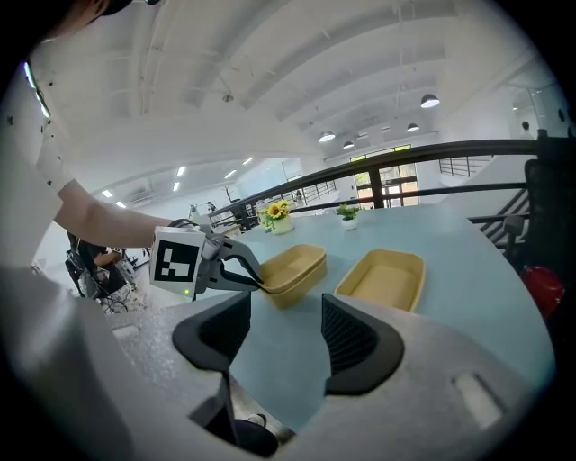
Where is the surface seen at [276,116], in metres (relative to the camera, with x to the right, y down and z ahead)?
(-0.295, -3.833, 3.946)

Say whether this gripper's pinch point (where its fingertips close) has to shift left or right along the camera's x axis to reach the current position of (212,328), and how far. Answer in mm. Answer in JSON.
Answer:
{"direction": "left", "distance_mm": 29}

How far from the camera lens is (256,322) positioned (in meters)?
0.227

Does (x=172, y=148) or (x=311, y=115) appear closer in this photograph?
(x=172, y=148)

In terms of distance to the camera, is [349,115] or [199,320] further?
[349,115]

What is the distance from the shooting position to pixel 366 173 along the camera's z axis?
66.4cm

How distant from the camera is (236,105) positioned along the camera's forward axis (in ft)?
9.876

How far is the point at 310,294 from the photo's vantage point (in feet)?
0.850

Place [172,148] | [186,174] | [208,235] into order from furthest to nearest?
[186,174] > [172,148] > [208,235]

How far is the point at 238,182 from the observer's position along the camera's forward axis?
5918mm

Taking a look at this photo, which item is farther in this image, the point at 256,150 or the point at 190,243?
the point at 256,150

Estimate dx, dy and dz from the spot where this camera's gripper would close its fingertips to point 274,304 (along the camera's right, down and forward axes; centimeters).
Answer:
(-1.5, 10.2, 14.2)

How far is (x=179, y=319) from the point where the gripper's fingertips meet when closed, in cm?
7.4

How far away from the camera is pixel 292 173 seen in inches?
229.41

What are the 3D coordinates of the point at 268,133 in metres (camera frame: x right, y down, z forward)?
(-0.555, -3.124, 4.008)

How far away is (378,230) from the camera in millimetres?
410

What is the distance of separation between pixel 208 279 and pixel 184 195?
6116mm

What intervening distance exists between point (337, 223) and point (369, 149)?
666.4 cm

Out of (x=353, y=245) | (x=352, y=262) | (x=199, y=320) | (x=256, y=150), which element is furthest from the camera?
(x=256, y=150)

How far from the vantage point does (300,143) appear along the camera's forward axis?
16.530 feet

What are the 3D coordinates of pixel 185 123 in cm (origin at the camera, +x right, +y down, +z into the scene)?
(-237.1, -246.4, 232.7)

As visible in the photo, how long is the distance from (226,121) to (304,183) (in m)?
3.772

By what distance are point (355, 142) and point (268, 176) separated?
427.2 centimetres

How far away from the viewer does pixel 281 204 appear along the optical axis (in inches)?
26.52

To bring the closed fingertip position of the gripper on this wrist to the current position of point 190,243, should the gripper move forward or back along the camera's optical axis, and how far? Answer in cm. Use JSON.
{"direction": "forward", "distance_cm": 4.7}

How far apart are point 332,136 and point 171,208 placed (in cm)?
627.1

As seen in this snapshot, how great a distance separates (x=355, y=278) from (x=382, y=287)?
0.176ft
